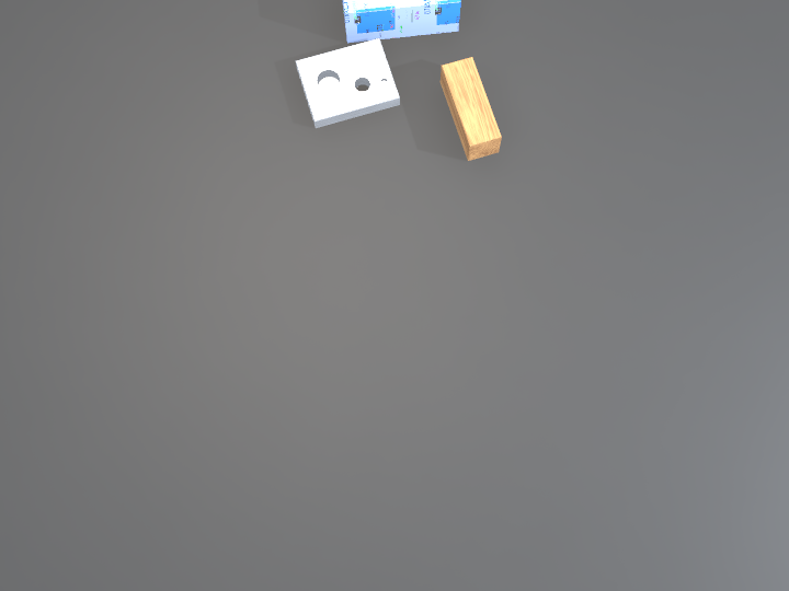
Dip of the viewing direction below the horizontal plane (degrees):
73 degrees
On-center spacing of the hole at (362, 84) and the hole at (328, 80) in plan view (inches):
1.1 in
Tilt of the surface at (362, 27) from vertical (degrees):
0 degrees
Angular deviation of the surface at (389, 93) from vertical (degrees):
89 degrees
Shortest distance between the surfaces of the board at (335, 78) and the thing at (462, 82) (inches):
1.5 in
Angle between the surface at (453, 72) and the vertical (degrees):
90 degrees
